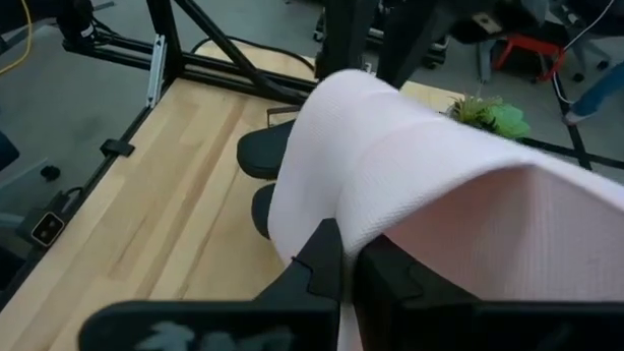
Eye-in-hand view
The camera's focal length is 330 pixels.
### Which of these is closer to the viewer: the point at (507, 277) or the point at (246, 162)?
the point at (507, 277)

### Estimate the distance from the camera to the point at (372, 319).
approx. 7.4 cm

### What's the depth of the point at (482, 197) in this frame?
approx. 11.9 cm

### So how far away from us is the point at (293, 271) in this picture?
approx. 6.8 cm

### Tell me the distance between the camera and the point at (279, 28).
approx. 261.5 cm

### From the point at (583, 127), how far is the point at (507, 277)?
approx. 288.1 cm

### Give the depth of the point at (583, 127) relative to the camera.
approx. 229.8 cm

